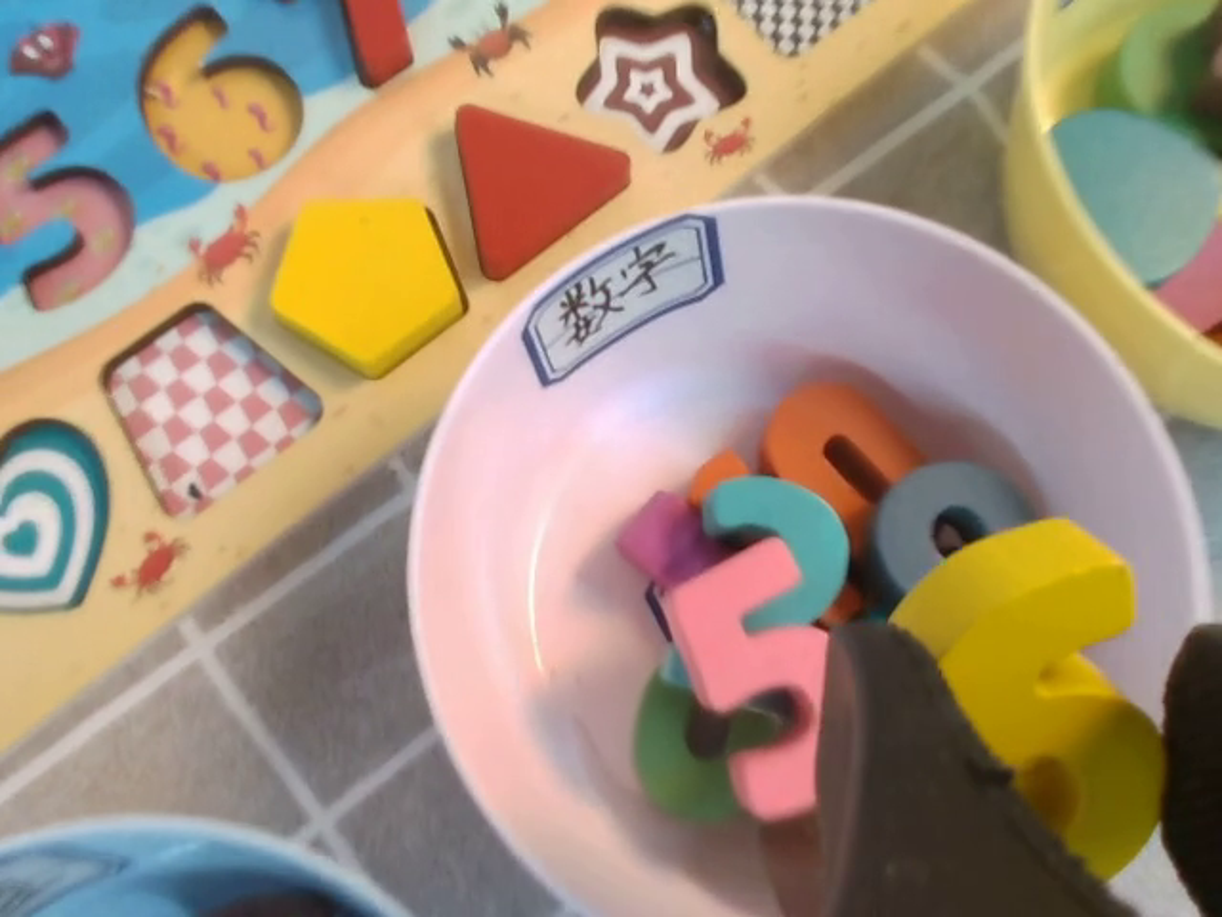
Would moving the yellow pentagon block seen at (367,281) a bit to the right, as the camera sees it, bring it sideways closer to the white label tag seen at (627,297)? Yes.
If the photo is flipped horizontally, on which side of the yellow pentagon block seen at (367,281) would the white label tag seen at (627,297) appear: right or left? Left.
